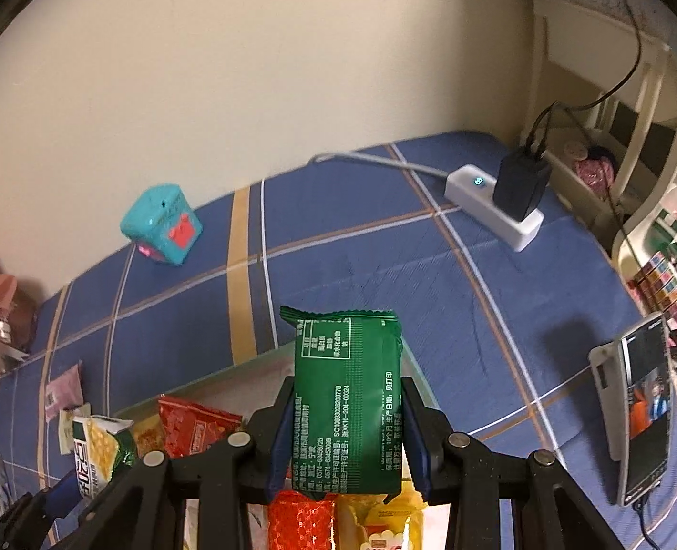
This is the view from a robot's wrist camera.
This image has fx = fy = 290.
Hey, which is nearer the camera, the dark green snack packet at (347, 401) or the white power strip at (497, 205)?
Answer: The dark green snack packet
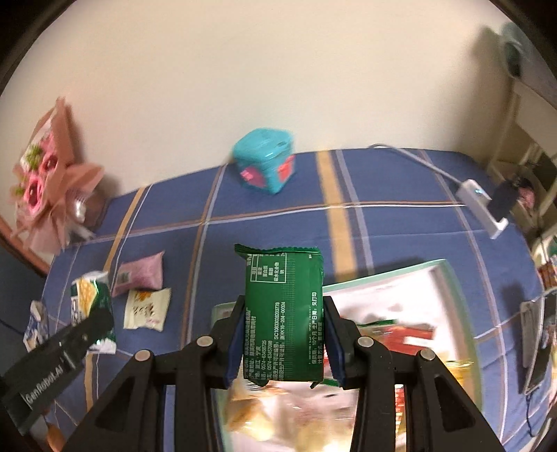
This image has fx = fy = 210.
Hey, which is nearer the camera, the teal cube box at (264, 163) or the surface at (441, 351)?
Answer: The surface at (441, 351)
